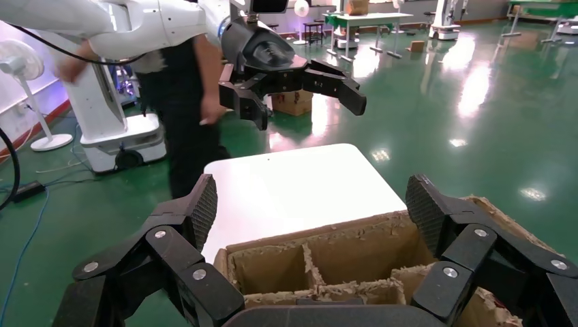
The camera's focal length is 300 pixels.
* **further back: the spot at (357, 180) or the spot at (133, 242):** spot at (357, 180)
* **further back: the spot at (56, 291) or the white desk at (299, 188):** spot at (56, 291)
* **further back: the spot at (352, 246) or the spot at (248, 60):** spot at (352, 246)
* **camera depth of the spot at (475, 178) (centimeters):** 195.0
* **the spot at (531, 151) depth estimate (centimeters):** 218.9
